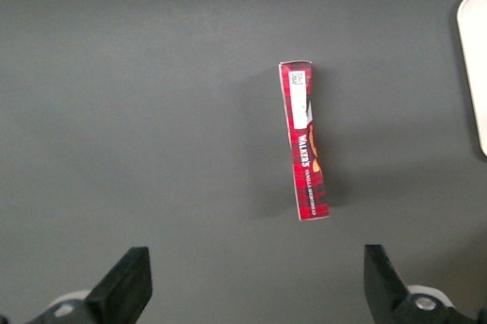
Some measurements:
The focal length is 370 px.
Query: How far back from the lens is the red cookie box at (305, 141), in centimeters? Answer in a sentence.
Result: The scene depth at the red cookie box at (305, 141) is 46.7 cm.
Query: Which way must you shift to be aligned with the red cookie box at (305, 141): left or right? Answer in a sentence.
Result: Relative to the end effector, the red cookie box at (305, 141) falls on the right.
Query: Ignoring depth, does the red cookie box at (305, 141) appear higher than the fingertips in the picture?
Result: Yes.
